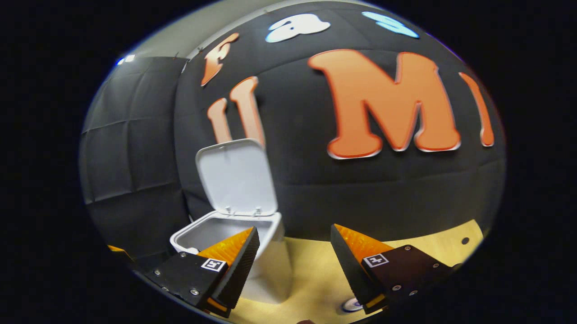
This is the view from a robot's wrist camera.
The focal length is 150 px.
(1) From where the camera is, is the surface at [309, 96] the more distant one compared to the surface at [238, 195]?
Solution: no
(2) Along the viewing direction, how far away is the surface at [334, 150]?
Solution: 38.5 cm
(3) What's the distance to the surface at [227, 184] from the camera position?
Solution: 41.4 cm
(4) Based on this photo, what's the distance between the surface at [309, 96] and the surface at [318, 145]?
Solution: 16.1 cm
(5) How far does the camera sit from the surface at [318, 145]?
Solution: 39.6 cm
